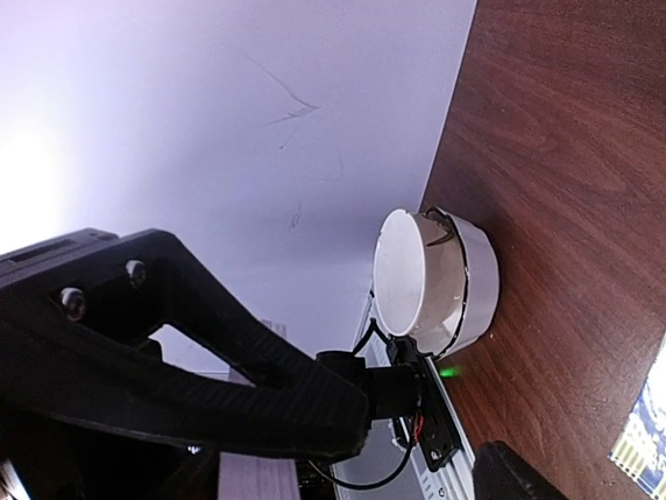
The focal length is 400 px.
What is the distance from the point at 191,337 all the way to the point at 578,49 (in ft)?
0.975

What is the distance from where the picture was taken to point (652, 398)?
5.76 inches

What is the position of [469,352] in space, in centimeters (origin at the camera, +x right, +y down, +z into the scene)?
(13.2, 9.9, 35.7)

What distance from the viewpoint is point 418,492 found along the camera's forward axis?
16.48 inches

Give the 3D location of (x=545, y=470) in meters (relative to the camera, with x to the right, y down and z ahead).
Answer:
(0.159, 0.166, 0.235)

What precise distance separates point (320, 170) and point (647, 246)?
0.391 m

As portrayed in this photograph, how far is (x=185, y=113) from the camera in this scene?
1.423 ft

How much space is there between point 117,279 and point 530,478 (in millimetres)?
102

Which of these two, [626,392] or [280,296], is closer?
[626,392]

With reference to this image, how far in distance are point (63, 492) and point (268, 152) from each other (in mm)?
442

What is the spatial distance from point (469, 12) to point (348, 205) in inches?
11.58

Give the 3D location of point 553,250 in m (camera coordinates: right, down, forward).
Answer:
(0.160, 0.000, 0.257)

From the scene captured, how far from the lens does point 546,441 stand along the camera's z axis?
241mm

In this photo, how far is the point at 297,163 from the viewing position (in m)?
0.491

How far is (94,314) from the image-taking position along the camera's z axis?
0.250 ft

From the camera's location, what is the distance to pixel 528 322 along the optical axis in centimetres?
28.1

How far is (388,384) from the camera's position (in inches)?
16.48

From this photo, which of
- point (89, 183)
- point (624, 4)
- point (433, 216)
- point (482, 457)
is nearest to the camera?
point (482, 457)

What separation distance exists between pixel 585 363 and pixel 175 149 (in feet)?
1.573

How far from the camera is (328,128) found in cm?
46.7

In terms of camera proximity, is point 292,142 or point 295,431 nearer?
point 295,431

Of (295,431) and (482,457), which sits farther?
(482,457)

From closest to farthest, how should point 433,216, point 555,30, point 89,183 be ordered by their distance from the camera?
point 555,30, point 433,216, point 89,183
